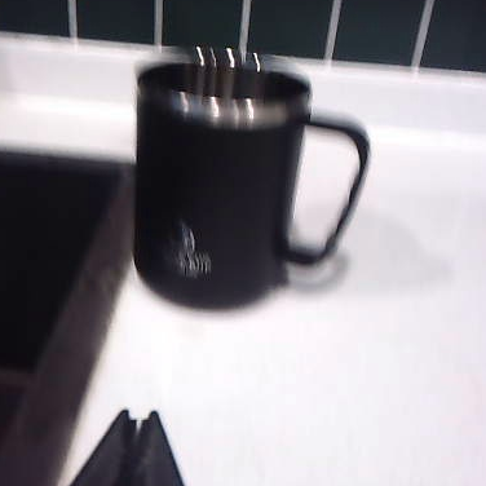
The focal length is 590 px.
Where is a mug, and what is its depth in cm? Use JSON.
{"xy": [222, 118], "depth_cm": 24.8}
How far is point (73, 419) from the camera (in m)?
0.231
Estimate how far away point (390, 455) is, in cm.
23.2
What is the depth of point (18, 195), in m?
0.441
